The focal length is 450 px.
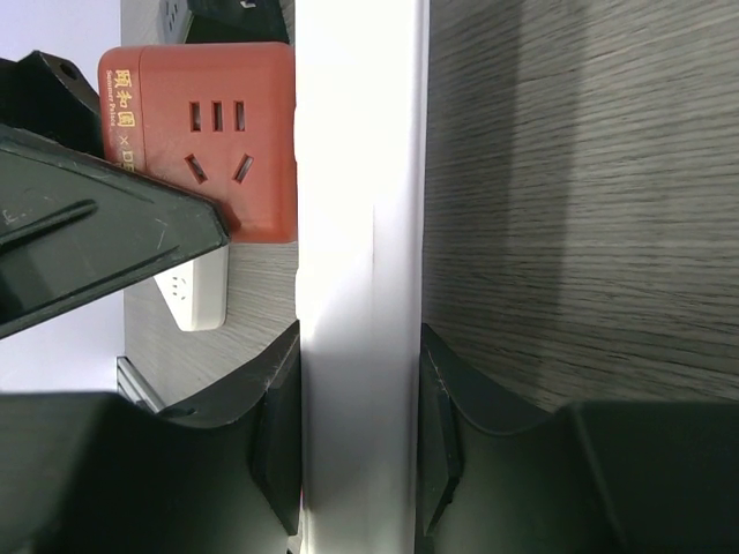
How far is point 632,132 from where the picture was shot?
12.1 cm

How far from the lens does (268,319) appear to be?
30.4 centimetres

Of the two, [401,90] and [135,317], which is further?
[135,317]

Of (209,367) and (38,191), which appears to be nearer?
(38,191)

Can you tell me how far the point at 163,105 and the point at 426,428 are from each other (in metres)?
0.110

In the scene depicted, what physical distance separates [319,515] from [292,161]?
0.300ft

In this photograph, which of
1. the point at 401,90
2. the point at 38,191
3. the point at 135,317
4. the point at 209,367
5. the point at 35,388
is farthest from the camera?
the point at 35,388

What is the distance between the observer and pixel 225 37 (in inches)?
10.41

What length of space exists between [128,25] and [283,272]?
616mm

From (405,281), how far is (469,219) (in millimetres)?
71

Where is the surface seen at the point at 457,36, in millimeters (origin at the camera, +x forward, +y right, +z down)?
(168, 32, -90)

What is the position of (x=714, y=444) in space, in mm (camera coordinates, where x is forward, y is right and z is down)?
(32, 24, 12)

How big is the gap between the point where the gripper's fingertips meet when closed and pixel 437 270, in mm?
47

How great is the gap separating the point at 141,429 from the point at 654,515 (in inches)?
1.66

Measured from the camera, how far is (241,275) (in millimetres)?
338

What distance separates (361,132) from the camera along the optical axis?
0.100 m

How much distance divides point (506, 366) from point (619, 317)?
0.042 m

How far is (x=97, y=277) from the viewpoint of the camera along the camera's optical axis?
12.6 centimetres

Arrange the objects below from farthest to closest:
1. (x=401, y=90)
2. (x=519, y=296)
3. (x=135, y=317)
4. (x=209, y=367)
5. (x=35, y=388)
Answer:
(x=35, y=388), (x=135, y=317), (x=209, y=367), (x=519, y=296), (x=401, y=90)

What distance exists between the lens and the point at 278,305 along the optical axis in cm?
29.1

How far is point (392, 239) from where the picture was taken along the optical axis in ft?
0.337

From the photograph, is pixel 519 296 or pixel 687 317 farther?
pixel 519 296

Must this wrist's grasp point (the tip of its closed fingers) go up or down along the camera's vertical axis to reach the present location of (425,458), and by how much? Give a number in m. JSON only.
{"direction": "down", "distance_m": 0.027}

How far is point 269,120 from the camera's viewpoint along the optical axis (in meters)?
0.119

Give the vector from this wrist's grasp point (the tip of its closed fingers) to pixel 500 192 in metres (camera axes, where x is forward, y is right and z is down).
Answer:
(0.006, 0.047, -0.047)

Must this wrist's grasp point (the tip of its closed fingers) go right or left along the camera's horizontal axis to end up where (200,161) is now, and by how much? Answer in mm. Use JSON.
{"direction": "left", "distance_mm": 44}

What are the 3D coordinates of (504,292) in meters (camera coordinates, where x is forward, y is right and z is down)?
(0.155, 0.046, 0.006)
